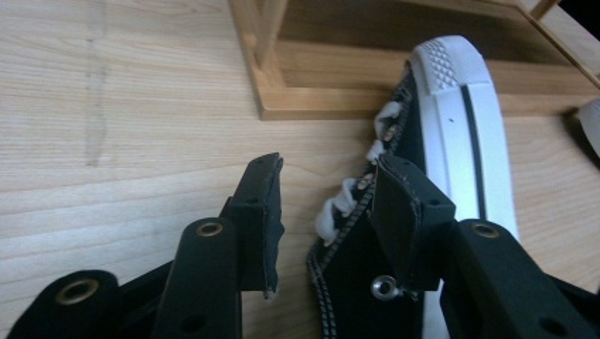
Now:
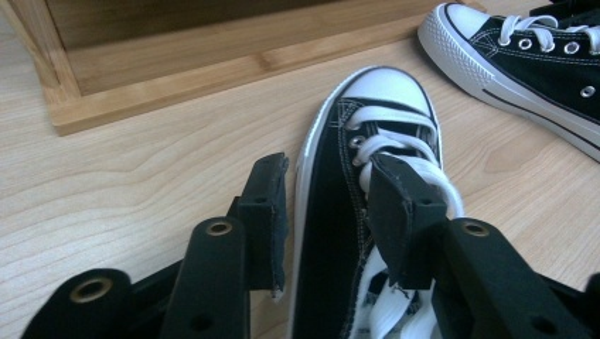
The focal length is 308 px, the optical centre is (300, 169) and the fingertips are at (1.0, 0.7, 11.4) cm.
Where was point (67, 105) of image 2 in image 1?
[274, 91]
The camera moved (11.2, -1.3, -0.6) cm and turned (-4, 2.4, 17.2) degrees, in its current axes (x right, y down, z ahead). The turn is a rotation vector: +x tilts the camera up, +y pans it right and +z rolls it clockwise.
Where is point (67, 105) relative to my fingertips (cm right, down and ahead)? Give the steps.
Same point in image 1: (274, 91)
Lens distortion: small
Corrected for the turn = (274, 91) rotated by (4, -2.4, -17.2) degrees = (235, 81)
Disparity in x = 235 - 67 = 168 px
Pixels from centre = 235 - 300 = -65 px
Depth = (focal length * move right - pixels from centre * move ahead) / disparity = (308 * 11.2 - (-65) * (-0.6)) / 168 = (3449.6 - 39) / 168 = 3410.6 / 168 = 20.3 cm
Right of the camera ≈ -15.5 cm
Down from the camera ≈ -4.3 cm
Offset = (right, down, depth) - fingertips = (-15.5, -4.3, 20.3) - (1.0, 0.7, 11.4) = (-16.5, -5.0, 8.9) cm
Between the fingers? no
